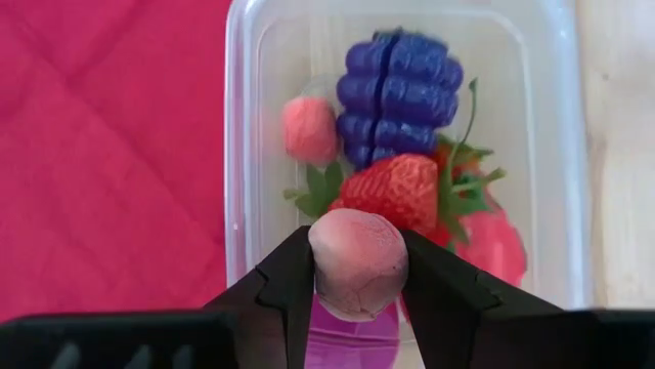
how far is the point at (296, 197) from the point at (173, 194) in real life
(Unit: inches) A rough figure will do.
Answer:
About 2 in apart.
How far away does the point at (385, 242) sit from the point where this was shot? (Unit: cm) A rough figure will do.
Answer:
About 9 cm from the camera.
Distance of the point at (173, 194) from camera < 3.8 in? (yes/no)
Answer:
No
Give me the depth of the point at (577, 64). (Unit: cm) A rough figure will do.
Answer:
Close to 17 cm.
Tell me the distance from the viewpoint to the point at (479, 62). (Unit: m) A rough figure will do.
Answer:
Estimated at 0.17 m.
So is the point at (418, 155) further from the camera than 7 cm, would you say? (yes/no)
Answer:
Yes
